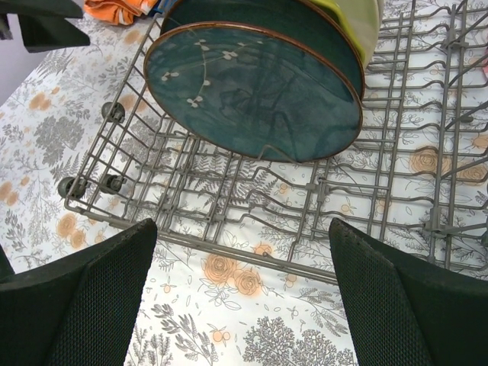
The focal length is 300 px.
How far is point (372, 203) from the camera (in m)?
0.32
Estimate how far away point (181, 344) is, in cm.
34.4
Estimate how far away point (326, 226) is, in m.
0.33
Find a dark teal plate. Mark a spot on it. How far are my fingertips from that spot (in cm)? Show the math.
Where the fingertips would meet: pixel (241, 224), depth ≈ 14.9 cm
Dark teal plate: pixel (242, 87), depth ≈ 26.6 cm
Ahead = object depth - fingertip depth = 26.6 - 14.9 = 11.7 cm
Right of the fingertips ≈ 0.0 cm
Down from the fingertips ≈ -10.7 cm
Total distance = √(ahead² + right² + down²) = √(11.7² + 0.0² + (-10.7)²) = 15.9 cm
